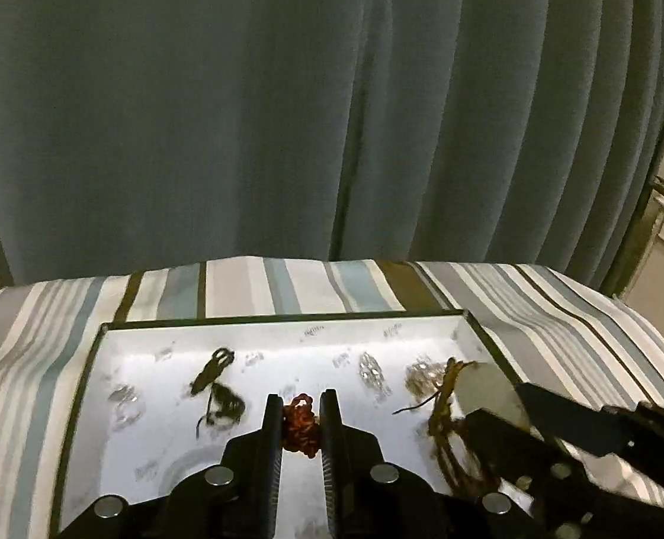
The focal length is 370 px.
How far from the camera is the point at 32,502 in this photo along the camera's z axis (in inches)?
5.41

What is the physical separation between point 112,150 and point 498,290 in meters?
0.624

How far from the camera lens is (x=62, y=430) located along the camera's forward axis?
0.629 feet

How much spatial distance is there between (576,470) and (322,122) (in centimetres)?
57.7

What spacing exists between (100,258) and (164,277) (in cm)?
29.3

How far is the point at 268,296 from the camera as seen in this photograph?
0.369 m

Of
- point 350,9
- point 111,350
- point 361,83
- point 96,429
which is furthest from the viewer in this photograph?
point 361,83

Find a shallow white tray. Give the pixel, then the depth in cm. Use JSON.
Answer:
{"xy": [94, 369], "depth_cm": 21.9}

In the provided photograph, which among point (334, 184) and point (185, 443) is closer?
point (185, 443)

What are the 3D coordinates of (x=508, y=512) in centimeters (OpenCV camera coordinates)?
(3.9, 5.0, 5.8)

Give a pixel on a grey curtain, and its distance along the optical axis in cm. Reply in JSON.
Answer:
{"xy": [298, 97], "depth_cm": 53.3}

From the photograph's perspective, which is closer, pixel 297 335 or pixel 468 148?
pixel 297 335

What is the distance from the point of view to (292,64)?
500mm

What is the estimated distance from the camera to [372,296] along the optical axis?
41.7 cm

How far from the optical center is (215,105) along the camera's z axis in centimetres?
50.3

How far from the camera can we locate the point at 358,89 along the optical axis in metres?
0.559

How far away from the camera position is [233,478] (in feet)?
0.235

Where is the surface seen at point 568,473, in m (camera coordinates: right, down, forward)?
(0.076, 0.060, 0.083)

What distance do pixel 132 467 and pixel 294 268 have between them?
285 mm
